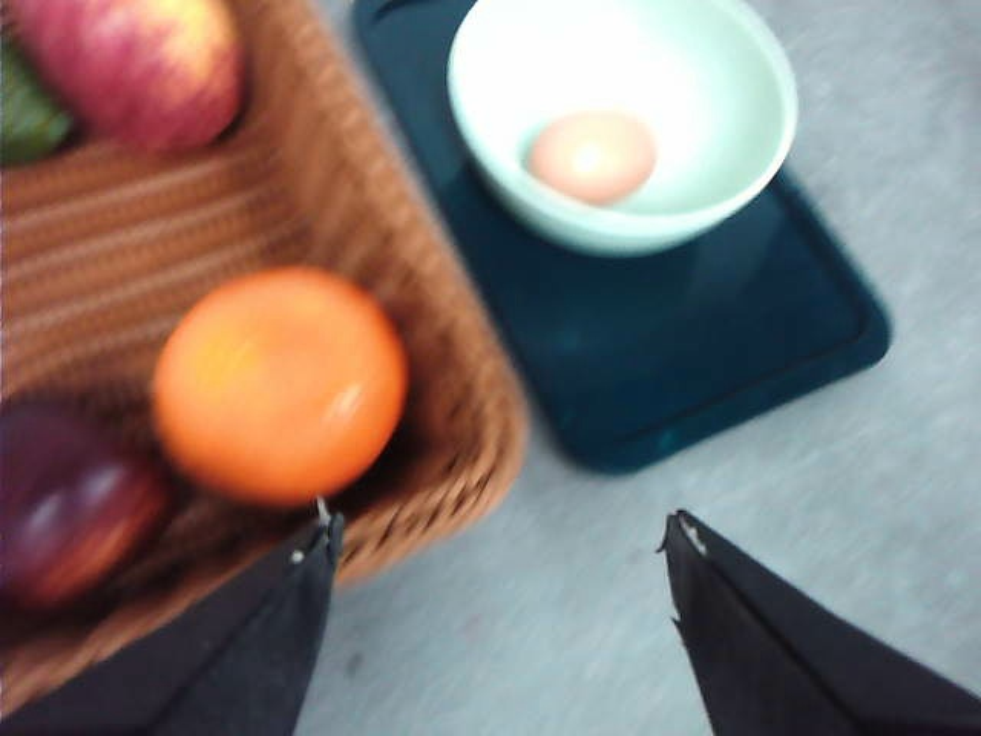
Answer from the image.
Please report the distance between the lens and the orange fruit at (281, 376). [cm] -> 21.0 cm, roughly.
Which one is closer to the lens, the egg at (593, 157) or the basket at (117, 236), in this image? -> It's the basket.
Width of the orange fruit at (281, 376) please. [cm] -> Looks like 7.4 cm.
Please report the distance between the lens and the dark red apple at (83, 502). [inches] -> Somewhere near 7.8 in.
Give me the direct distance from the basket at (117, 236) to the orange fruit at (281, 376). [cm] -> Somewhere around 13.0 cm.
